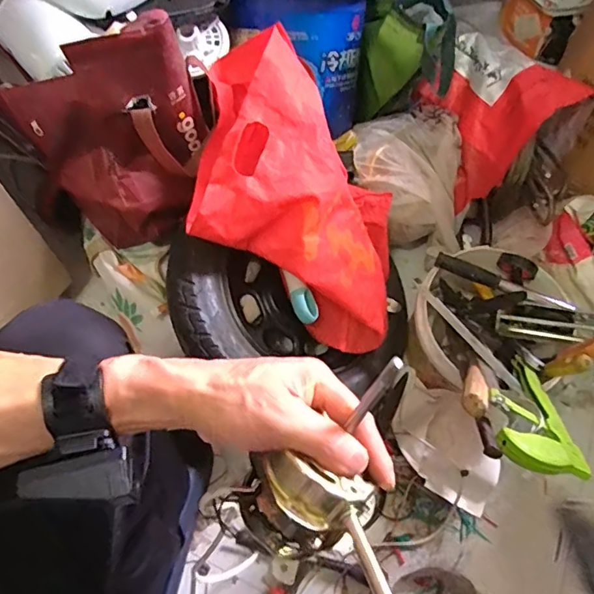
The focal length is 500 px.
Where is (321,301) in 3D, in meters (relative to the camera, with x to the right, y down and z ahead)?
(0.035, 0.006, 0.711)

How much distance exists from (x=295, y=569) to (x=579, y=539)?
541mm

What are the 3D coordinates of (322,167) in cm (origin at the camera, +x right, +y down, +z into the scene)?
(3.3, -16.7, 64.4)

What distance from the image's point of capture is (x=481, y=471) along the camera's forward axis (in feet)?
2.33

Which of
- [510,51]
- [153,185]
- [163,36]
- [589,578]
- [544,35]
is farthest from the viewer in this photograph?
[544,35]

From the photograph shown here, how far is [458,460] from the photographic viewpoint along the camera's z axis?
2.457 ft

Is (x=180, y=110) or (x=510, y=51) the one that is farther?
(x=510, y=51)

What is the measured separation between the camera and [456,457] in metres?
0.75

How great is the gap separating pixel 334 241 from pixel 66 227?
1.636 feet

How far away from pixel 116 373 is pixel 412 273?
2.251ft

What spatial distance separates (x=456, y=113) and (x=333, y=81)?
236 millimetres

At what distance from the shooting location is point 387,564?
73.3cm

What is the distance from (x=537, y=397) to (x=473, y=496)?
0.572ft

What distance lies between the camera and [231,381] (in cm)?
31.4

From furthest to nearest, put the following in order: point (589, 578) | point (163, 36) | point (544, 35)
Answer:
point (544, 35) > point (163, 36) > point (589, 578)

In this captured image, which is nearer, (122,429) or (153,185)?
(122,429)

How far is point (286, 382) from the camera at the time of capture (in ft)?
1.03

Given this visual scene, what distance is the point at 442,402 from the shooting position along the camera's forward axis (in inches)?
31.09

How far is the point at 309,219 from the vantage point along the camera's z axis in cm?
63.6

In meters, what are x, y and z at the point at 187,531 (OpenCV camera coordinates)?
(-0.148, 0.316, 0.677)

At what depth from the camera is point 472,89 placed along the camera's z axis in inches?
33.97

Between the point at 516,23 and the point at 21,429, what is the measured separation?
1.24 metres

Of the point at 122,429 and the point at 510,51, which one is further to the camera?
the point at 510,51
